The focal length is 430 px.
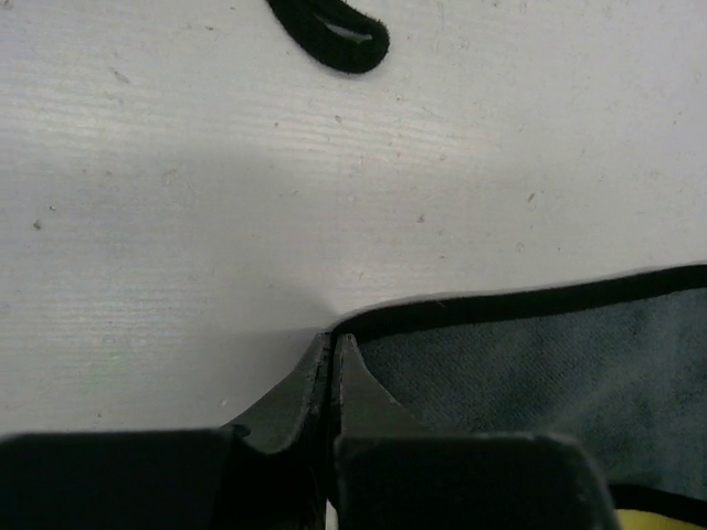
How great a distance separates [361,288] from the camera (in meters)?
0.151

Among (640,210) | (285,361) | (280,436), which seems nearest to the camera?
(280,436)

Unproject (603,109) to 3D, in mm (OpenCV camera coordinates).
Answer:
(91, -60, 160)

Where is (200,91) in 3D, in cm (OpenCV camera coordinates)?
(-4.7, -5.3, 12.7)

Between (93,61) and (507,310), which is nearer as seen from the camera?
(93,61)

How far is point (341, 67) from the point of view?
132mm

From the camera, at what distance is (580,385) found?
18.2 centimetres

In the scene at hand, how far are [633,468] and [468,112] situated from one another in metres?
0.182

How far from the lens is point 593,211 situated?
0.168 m

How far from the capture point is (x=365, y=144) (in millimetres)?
141

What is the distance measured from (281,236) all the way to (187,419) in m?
0.070

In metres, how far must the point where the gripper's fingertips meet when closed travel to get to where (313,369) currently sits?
0.041

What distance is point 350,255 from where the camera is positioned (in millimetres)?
148

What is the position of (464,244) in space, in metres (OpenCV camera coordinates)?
(0.038, -0.009, 0.157)

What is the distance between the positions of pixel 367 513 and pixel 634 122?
18.5 cm

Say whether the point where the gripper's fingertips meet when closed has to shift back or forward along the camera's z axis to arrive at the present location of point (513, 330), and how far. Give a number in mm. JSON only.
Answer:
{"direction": "forward", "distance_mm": 20}

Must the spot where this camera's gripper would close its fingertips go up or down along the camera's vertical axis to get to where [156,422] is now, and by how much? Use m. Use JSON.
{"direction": "down", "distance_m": 0.027}

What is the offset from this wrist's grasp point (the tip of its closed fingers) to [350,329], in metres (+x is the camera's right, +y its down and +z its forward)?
(0.005, -0.003, 0.004)

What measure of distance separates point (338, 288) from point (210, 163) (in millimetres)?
58

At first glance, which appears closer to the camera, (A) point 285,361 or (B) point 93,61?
(B) point 93,61

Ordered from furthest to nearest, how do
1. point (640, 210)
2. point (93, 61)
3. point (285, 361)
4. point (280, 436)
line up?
point (640, 210), point (285, 361), point (93, 61), point (280, 436)

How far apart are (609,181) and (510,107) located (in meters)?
0.052

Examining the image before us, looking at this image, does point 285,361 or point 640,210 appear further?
point 640,210

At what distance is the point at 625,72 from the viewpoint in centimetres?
15.9

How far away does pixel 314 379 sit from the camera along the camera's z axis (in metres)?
0.101

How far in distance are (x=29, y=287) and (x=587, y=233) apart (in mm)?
193

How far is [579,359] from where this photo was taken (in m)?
0.178
